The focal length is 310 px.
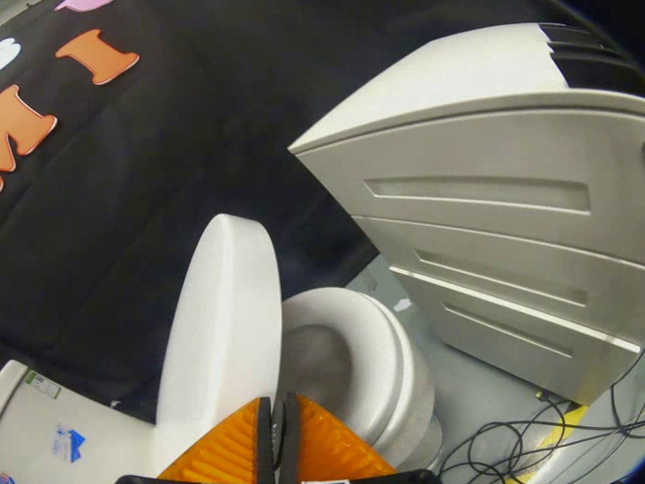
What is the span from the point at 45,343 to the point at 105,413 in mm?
693

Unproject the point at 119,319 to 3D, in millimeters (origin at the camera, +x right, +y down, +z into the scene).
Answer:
(-669, 278, 818)

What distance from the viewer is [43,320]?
26.29 inches

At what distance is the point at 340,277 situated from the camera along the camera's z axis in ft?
3.996

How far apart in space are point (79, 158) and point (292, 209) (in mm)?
709

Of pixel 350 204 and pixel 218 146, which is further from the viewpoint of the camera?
pixel 218 146

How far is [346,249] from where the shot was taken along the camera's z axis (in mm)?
1188

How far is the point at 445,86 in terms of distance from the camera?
7.55 inches

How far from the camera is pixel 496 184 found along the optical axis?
7.59 inches

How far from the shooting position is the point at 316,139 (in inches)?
11.84

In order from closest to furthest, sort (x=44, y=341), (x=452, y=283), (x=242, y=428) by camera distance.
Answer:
1. (x=242, y=428)
2. (x=452, y=283)
3. (x=44, y=341)

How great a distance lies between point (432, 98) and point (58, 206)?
3.088 feet

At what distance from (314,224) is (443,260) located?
0.757 metres

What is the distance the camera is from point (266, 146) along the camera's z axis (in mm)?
916

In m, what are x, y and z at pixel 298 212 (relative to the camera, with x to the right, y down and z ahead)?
(-0.080, -0.116, 1.036)

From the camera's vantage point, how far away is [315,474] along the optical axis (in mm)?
72

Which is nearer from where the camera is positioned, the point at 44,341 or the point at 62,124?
the point at 62,124

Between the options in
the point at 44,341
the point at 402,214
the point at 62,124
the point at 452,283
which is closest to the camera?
the point at 402,214

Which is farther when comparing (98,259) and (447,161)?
(98,259)

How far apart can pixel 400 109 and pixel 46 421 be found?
606mm

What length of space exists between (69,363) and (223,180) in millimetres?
952

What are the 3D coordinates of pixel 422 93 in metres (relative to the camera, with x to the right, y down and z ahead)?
(0.083, -0.136, 0.207)

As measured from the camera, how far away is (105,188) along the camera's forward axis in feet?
2.311
